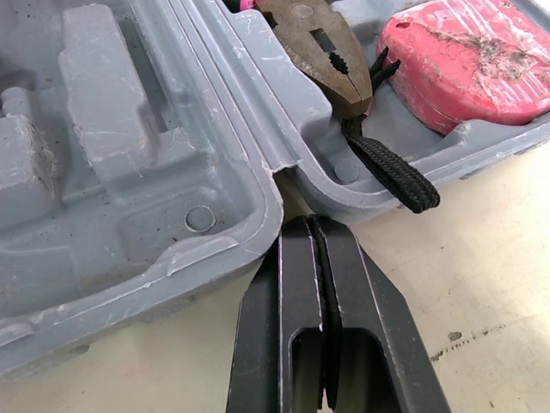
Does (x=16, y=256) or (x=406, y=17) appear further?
(x=406, y=17)

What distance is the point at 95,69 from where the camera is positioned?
10.3cm

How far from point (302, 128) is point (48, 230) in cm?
7.8

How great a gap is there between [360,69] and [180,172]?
0.067m

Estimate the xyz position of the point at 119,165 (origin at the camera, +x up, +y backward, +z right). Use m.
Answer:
(0.011, -0.090, -0.042)

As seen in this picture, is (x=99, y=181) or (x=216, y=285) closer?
(x=216, y=285)

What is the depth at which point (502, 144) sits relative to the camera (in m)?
0.089

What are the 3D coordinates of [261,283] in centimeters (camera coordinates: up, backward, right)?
(-1.5, -6.5, -0.3)

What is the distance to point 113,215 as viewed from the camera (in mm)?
98

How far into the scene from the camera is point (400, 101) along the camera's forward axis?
12.1 cm

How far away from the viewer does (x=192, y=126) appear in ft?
0.339

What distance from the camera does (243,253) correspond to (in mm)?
73

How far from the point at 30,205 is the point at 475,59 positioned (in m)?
0.137

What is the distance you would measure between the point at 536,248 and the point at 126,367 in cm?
13.7

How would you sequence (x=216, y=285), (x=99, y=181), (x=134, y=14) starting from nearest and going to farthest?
(x=216, y=285) < (x=99, y=181) < (x=134, y=14)

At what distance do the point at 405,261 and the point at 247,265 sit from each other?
0.200 ft

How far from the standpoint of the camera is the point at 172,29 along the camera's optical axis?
0.110 meters

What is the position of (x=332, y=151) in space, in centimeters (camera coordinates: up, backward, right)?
(1.8, -10.9, 1.8)

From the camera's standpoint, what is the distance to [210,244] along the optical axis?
0.073 metres

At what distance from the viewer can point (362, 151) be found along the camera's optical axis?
93mm

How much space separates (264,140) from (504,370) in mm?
96

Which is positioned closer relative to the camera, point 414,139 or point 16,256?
point 16,256

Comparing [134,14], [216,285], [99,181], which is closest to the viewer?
[216,285]
